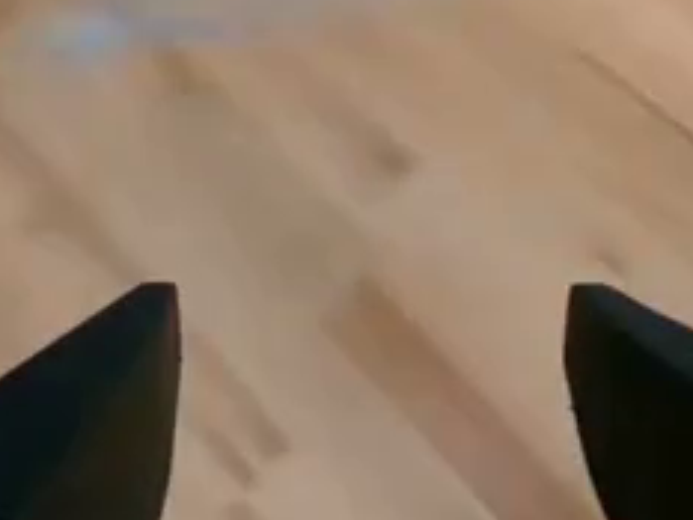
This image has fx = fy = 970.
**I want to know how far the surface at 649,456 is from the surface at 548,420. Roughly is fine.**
roughly 33 cm

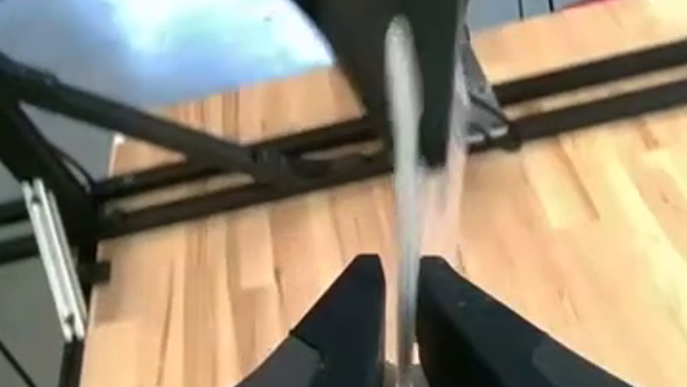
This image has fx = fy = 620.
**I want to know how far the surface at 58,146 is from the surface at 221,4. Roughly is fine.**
roughly 169 cm

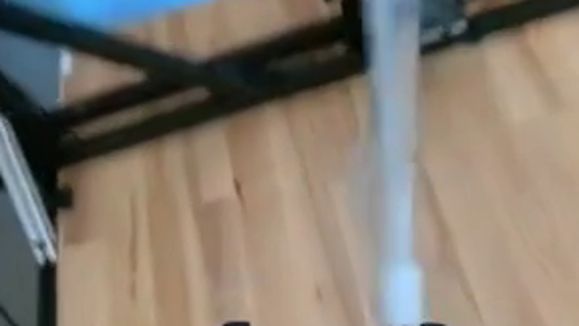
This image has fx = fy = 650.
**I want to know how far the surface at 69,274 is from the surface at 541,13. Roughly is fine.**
roughly 52 cm

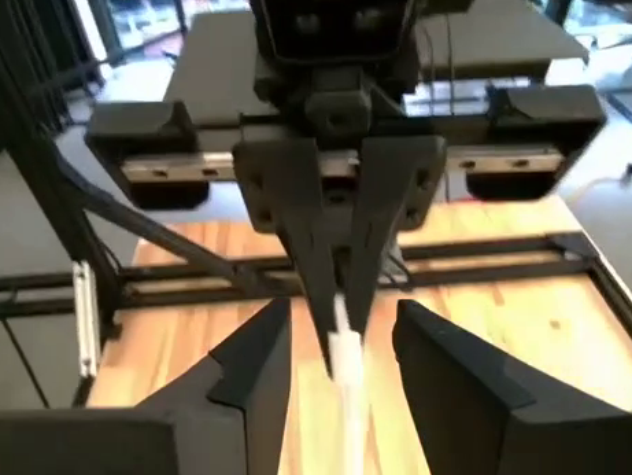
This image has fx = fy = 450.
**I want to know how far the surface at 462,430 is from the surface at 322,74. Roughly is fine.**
roughly 12 cm

